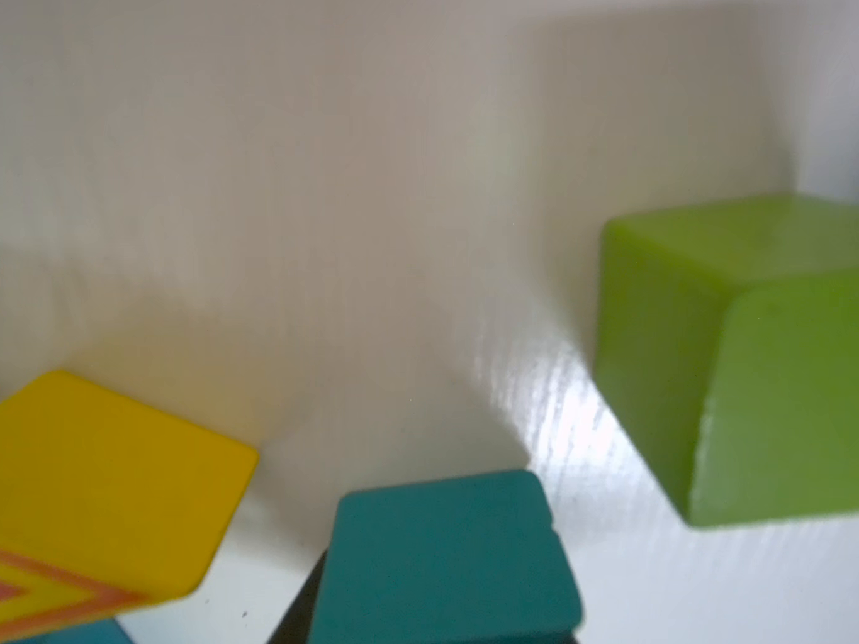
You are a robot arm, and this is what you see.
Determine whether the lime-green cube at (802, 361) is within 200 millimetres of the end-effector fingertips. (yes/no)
yes
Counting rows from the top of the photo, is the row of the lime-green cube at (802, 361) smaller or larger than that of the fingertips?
smaller
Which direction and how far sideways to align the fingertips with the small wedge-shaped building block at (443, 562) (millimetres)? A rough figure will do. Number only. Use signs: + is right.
3
